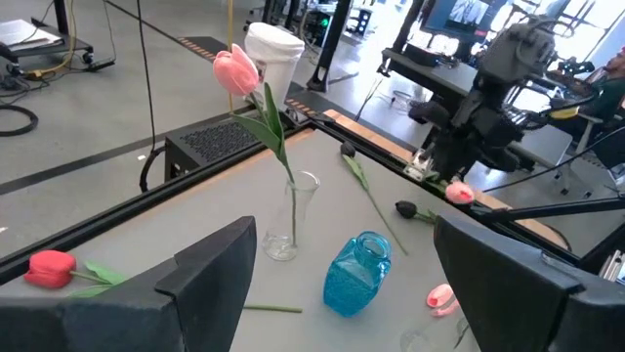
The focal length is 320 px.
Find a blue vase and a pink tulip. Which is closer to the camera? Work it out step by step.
Blue vase: pixel (361, 264), depth ≈ 39.2 cm
Pink tulip: pixel (235, 71), depth ≈ 28.1 cm
Depths: 28.1 < 39.2
Answer: pink tulip
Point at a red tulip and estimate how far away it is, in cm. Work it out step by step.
Pixel: (53, 264)
Endpoints: (46, 286), (55, 250)
Size in the image = √((55 − 46)² + (286 − 250)²) = 37 px
Physical size ≈ 4.0 cm
Distance from the camera = focal length × physical size / size in the image = 320 × 4.0 / 37 = 34.6 cm
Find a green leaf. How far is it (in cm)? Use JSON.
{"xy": [104, 274], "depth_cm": 38.2}
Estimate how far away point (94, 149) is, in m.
1.738
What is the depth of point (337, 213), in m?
0.623
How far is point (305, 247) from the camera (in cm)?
53.0
